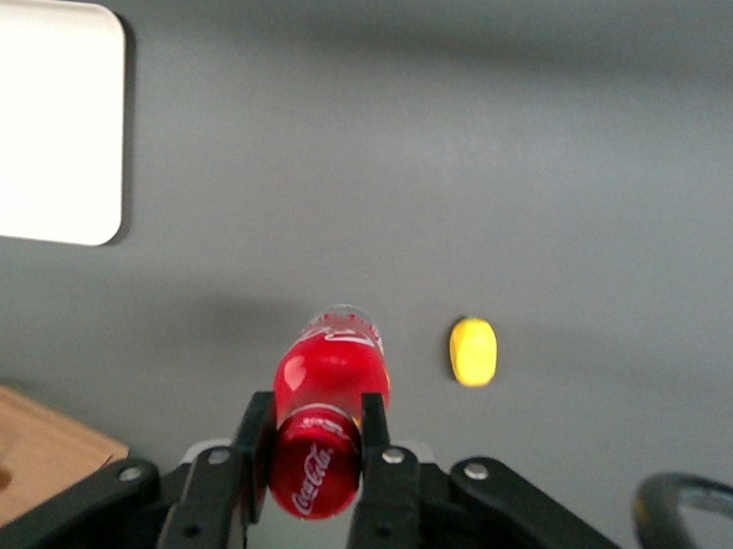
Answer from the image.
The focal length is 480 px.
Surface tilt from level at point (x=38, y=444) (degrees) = 89
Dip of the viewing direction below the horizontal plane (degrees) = 78
